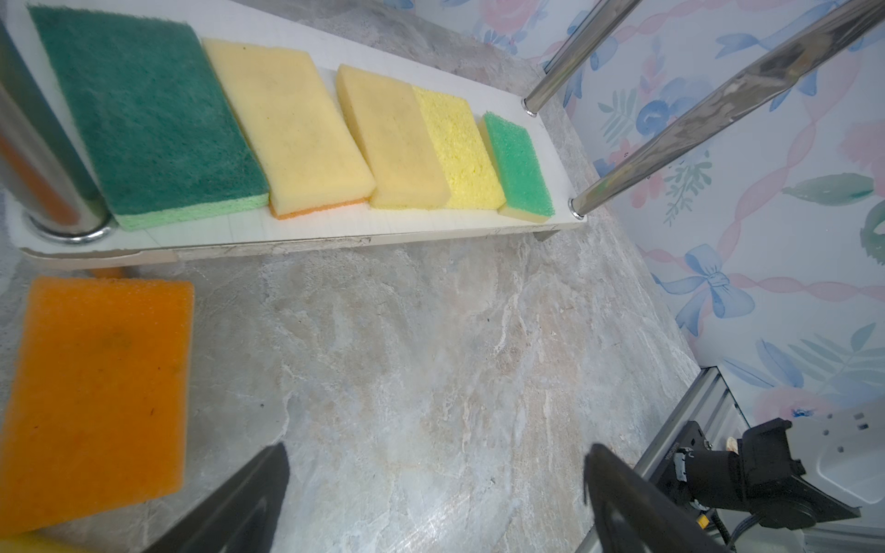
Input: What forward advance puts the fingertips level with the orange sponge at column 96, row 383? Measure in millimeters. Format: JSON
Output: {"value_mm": 69}
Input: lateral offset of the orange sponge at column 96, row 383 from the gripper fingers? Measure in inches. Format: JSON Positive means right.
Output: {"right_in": -7.2}
